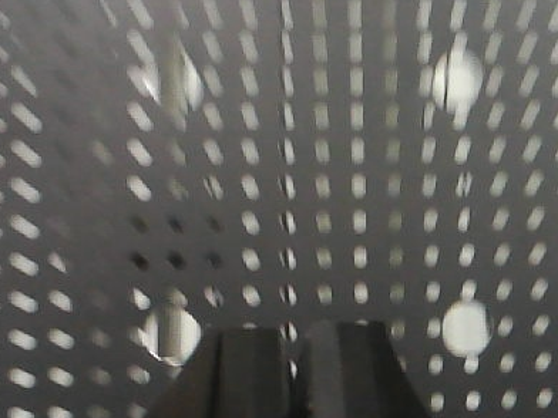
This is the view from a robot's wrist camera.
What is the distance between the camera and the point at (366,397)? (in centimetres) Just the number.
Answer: 9.1
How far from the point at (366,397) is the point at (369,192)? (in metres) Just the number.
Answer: 0.222
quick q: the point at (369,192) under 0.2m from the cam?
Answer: Nope.
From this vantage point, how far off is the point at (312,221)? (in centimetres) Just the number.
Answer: 30.8
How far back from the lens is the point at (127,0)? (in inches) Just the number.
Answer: 12.4
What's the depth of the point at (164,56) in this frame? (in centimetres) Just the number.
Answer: 31.4
